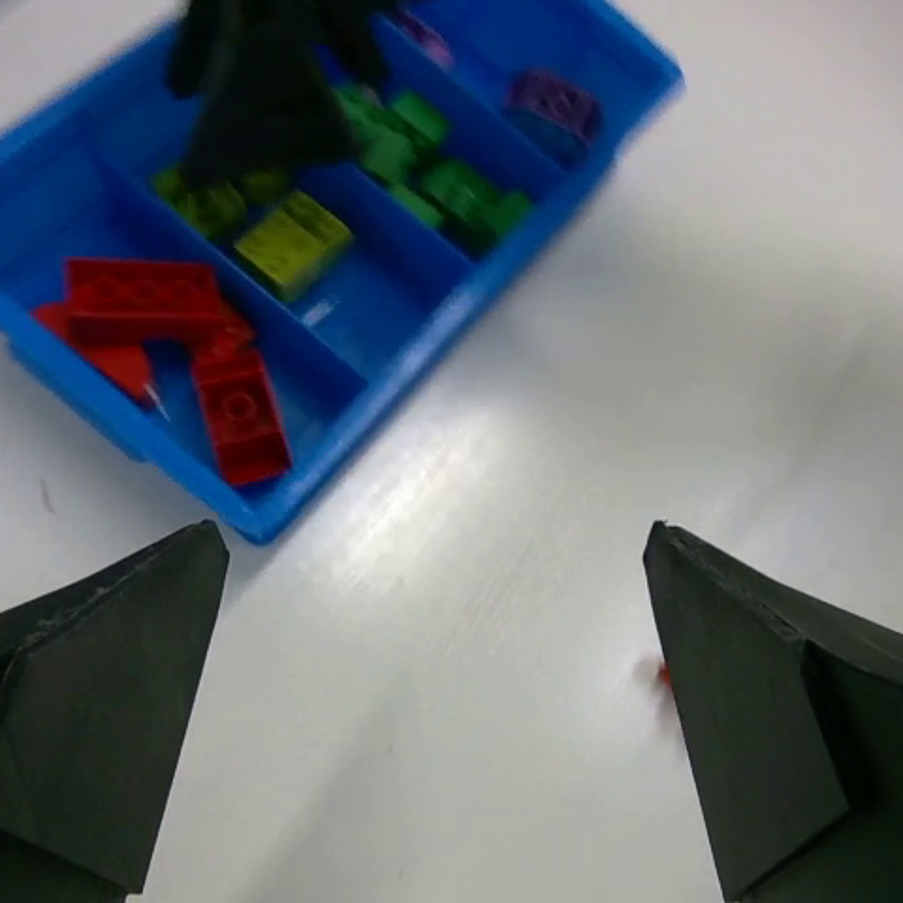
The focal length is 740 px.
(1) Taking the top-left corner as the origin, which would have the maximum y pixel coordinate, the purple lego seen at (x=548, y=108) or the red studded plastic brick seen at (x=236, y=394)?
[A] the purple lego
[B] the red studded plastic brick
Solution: B
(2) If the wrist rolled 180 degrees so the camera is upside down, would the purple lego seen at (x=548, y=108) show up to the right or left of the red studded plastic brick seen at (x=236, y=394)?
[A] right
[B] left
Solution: B
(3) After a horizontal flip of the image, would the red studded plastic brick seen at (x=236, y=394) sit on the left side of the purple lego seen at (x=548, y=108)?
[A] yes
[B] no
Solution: B
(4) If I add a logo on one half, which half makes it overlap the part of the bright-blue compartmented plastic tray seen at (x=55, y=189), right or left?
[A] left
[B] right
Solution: A
